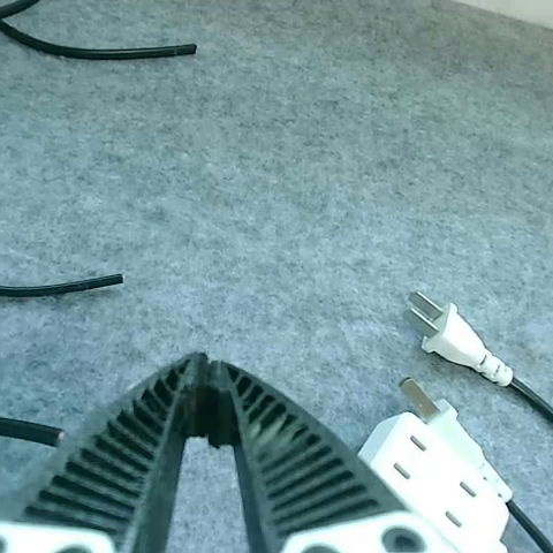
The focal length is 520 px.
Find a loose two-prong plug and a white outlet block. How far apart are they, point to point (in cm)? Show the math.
Loose two-prong plug: pixel (452, 334), depth ≈ 22.0 cm
White outlet block: pixel (437, 467), depth ≈ 18.1 cm
Offset in the image plane ≈ 4.6 cm
Depth offset = 22.0 - 18.1 = 3.9 cm
Distance = √(offset in the image plane² + depth offset²) = √(4.6² + 3.9²) = 6.0 cm
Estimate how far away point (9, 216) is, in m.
0.21
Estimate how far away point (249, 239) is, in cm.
23.7
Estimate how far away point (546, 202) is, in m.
0.31
